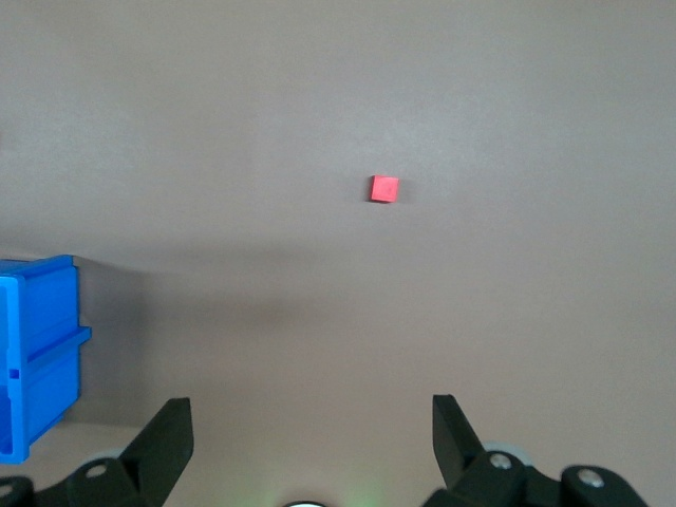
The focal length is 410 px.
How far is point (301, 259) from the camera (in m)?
0.637
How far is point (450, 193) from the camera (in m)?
0.623
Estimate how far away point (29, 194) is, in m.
0.615
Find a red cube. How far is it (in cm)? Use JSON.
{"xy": [386, 189], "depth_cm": 59.0}
